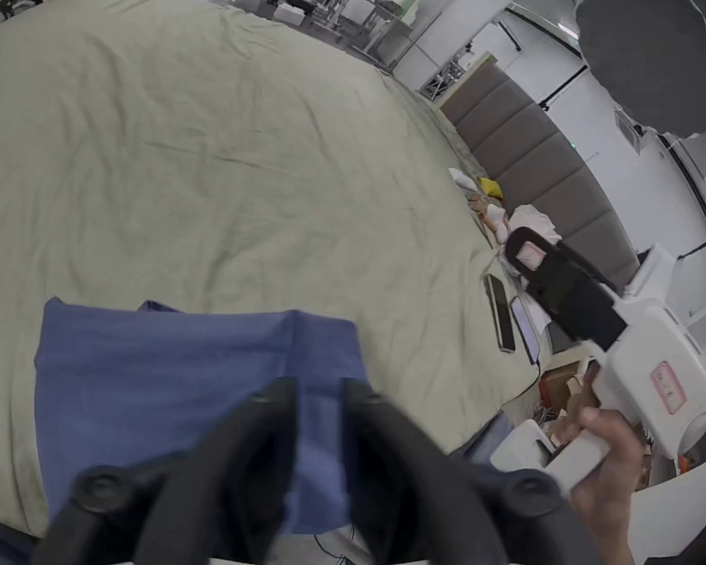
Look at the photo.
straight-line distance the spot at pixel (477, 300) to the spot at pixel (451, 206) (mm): 224
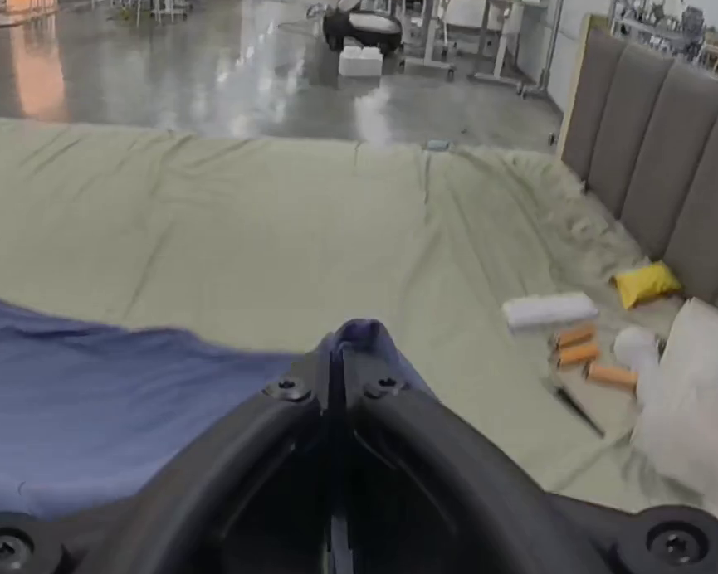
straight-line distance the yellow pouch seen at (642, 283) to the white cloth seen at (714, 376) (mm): 302
